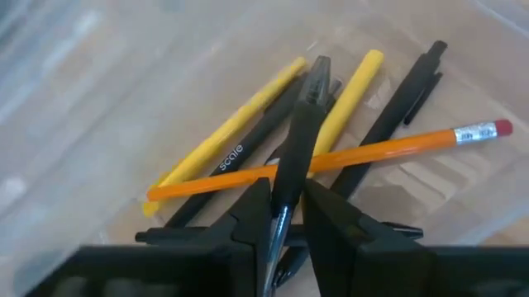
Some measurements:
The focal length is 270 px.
<question>Would a gripper moving from the orange pencil seen at (388, 147) to the black pen seen at (291, 157) need to go leftward in the frame?</question>
<answer>yes</answer>
<question>Turning the photo 90 degrees so its right edge becomes the bottom, would the orange pencil seen at (388, 147) be above or below the gripper?</question>
<answer>below</answer>
